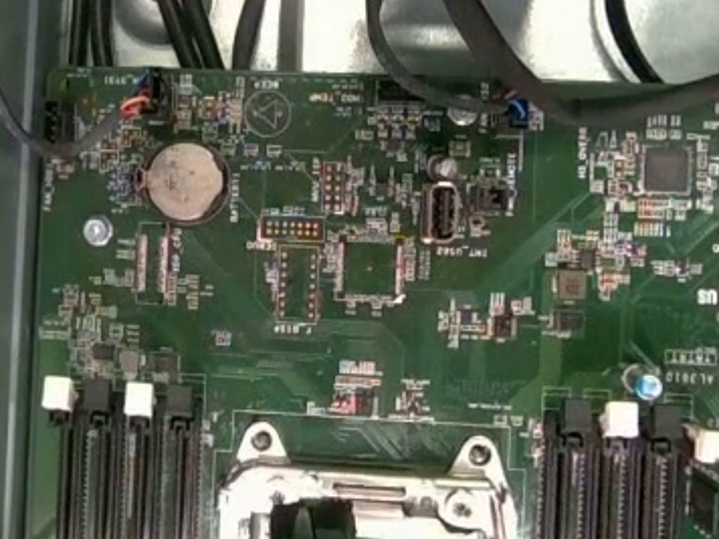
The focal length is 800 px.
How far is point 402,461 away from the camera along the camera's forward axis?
0.695ft

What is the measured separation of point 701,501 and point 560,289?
0.187 ft

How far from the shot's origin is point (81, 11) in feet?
0.708

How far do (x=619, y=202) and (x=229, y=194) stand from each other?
9.9 cm

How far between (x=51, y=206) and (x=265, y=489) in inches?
3.62

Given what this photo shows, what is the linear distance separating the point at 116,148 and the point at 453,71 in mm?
94

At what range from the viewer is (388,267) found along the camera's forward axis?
0.209 m

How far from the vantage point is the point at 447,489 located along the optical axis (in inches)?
8.18

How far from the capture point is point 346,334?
0.210 meters

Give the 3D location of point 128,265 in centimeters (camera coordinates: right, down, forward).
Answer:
(-6.1, -0.1, 20.7)

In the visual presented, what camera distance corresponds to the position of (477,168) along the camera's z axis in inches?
8.22

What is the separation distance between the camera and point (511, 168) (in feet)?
0.686

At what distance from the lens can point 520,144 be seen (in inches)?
8.23

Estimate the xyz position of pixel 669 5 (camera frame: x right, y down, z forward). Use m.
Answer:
(0.083, -0.072, 0.221)

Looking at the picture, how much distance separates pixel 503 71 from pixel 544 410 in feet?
0.300

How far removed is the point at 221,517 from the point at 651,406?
0.361 ft

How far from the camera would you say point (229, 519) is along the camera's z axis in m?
0.208

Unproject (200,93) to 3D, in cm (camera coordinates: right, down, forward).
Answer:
(-4.2, -4.6, 20.5)
